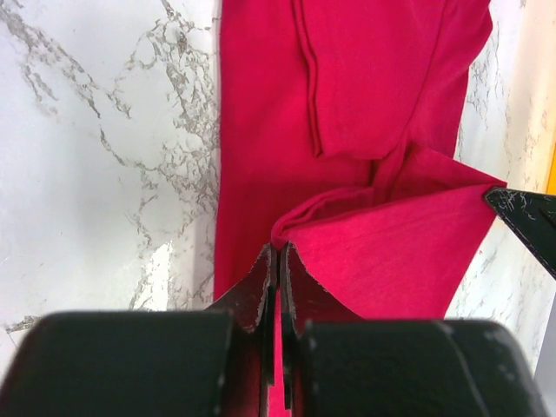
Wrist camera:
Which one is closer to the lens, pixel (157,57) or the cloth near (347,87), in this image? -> pixel (157,57)
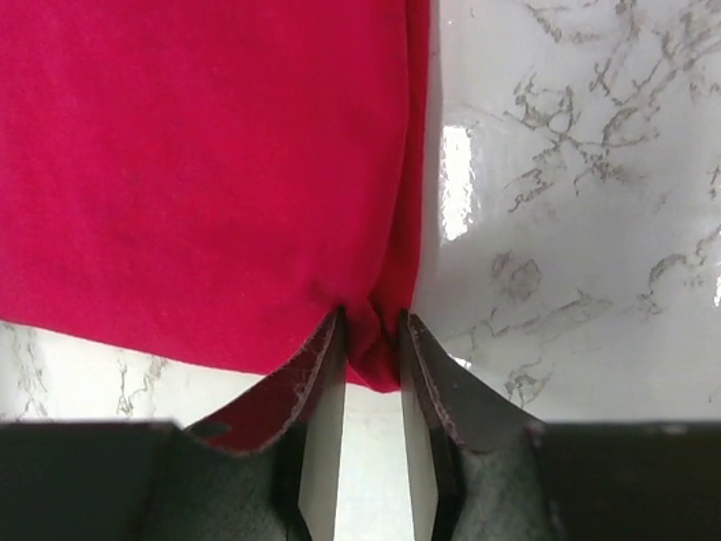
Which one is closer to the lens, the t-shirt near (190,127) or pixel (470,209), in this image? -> pixel (470,209)
